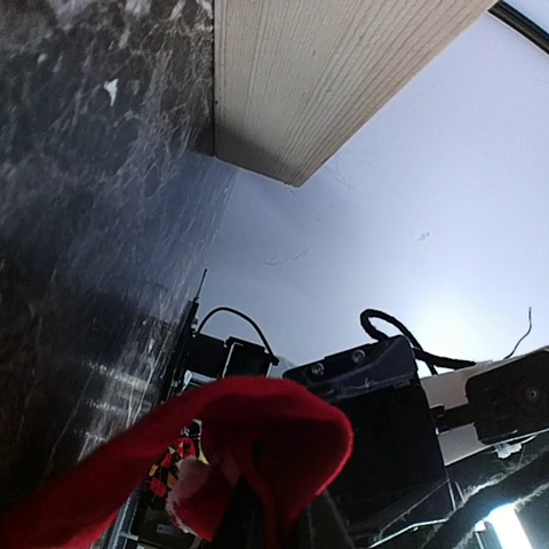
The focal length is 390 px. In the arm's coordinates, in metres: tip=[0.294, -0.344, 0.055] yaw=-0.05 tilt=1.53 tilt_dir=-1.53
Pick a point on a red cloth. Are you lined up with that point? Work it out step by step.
Red cloth: pixel (304, 434)
Where the gripper would land if lowered straight down: (207, 462)
Offset right in the picture ≈ 0.022 m
Offset up in the picture ≈ 0.006 m
Picture right, in the arm's axes = (cos(yaw), sin(yaw)) = (cos(-0.05), sin(-0.05)) = (0.999, -0.050)
Picture up, in the arm's axes = (-sin(yaw), cos(yaw)) = (0.050, 0.999)
Move = offset right × picture right + offset up × picture up = 0.022 × (0.999, -0.050) + 0.006 × (0.050, 0.999) = (0.022, 0.005) m
Goal = tip + move = (0.294, -0.344) + (0.022, 0.005) = (0.316, -0.339) m
Distance to move = √(0.022² + 0.005²) = 0.023 m
Lined up (within 0.02 m)? 0.023 ≥ 0.02, so no
